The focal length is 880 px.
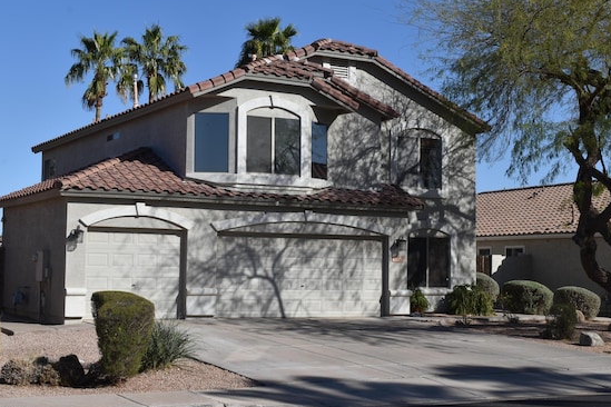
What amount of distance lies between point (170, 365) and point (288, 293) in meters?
9.03

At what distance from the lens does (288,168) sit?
22639 millimetres

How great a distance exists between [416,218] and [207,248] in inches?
272

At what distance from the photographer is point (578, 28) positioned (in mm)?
19249

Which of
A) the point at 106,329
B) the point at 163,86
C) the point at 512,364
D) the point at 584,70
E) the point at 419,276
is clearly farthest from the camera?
the point at 163,86

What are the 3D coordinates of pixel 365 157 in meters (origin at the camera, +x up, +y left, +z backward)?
(1.28, -1.67, -24.33)

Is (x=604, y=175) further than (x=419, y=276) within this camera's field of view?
No

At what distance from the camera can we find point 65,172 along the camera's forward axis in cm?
2947

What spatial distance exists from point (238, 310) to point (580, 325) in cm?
936

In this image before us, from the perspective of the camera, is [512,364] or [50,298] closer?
[512,364]

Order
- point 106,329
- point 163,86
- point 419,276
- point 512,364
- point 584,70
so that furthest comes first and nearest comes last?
point 163,86, point 419,276, point 584,70, point 512,364, point 106,329

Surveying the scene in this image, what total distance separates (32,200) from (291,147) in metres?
6.64

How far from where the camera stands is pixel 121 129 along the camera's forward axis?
25.8 m

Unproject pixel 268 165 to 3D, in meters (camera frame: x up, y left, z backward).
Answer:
(0.98, 0.93, -22.33)

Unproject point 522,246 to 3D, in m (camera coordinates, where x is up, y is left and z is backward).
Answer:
(-1.66, -8.43, -34.05)

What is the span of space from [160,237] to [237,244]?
6.61ft

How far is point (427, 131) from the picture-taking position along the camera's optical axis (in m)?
25.9

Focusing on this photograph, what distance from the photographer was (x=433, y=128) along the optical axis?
1020 inches

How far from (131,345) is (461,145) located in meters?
16.0

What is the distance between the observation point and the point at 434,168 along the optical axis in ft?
85.2

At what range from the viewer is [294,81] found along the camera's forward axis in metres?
22.4

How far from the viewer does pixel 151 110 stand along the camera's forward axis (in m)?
23.4

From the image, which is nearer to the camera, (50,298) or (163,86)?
(50,298)
